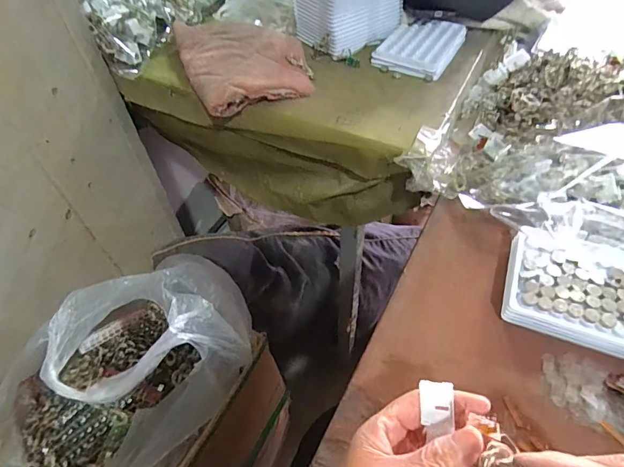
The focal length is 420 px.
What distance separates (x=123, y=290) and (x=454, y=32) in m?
0.548

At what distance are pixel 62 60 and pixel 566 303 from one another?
0.601 metres

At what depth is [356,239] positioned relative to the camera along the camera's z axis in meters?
0.633

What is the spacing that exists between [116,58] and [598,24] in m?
0.727

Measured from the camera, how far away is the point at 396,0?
1.930 feet

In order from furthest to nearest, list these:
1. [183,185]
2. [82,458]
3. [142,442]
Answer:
1. [183,185]
2. [82,458]
3. [142,442]

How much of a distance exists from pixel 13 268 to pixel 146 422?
29.0cm

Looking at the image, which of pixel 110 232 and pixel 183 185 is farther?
pixel 183 185

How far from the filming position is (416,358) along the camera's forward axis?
33.9cm

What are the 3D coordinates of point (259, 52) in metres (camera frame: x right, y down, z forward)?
(-0.069, -0.237, 0.548)

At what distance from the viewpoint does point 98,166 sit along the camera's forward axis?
1.967 feet

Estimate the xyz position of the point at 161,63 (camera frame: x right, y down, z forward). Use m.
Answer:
(-0.210, -0.237, 0.582)

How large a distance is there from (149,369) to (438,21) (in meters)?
0.584

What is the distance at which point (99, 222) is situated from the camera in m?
0.626

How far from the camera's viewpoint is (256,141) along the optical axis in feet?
1.827

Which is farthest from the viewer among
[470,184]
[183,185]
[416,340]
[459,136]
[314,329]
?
[183,185]

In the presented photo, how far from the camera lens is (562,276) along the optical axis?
35.3 centimetres

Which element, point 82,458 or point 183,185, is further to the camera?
point 183,185

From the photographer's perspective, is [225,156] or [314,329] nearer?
[225,156]

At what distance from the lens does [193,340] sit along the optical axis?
0.372 m

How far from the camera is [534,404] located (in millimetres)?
317

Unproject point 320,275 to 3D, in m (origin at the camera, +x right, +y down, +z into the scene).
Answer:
(0.018, 0.086, 0.867)

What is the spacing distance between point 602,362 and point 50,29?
2.149 feet
